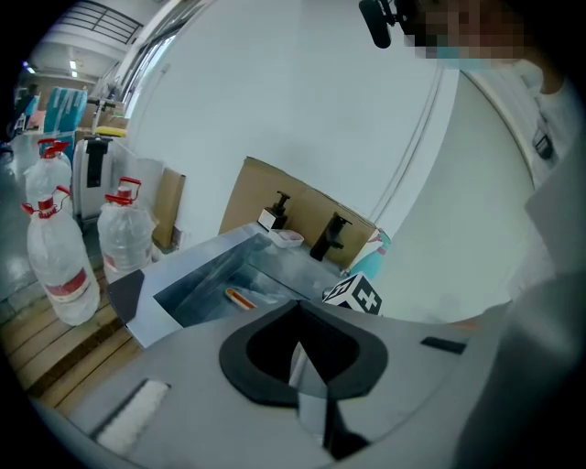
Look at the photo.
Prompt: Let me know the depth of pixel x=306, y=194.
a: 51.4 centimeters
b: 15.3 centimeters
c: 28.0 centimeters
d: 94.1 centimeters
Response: a

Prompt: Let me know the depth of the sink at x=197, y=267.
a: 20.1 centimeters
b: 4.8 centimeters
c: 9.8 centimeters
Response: a

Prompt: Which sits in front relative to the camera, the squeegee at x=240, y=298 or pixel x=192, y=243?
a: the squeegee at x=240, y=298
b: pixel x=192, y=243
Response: a

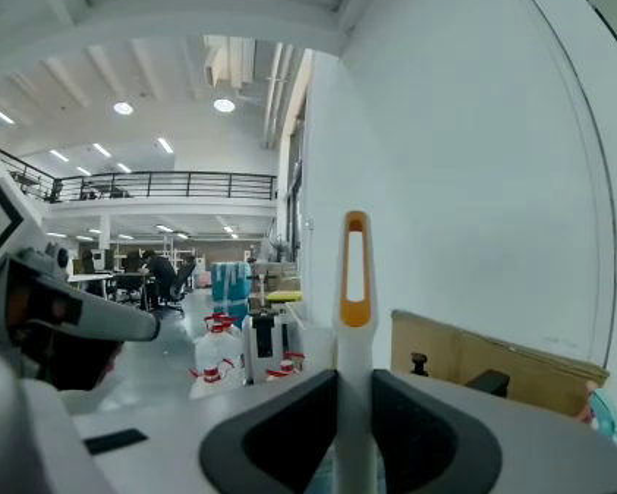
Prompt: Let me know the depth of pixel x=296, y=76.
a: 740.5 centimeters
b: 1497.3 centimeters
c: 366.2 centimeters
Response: c

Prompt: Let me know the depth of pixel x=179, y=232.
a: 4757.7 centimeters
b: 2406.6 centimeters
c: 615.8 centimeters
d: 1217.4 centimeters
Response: c

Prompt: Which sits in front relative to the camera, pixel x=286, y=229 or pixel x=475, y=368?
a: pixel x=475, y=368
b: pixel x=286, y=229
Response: a

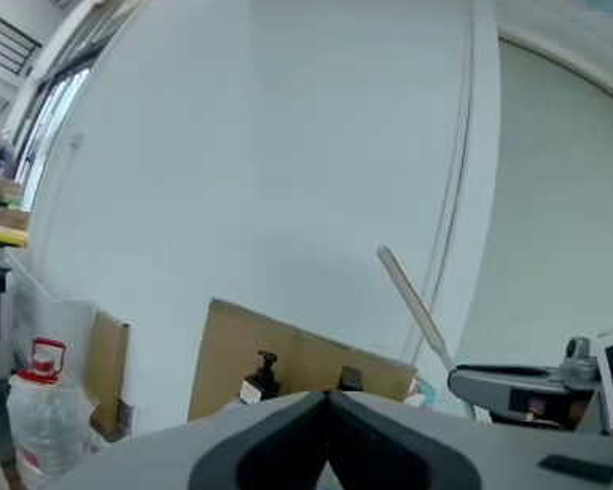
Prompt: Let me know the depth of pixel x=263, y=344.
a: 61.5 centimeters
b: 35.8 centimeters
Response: a

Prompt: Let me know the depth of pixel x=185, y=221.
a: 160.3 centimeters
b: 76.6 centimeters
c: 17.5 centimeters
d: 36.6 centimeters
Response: b

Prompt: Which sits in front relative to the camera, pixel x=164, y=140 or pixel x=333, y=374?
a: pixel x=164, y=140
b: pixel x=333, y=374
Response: b

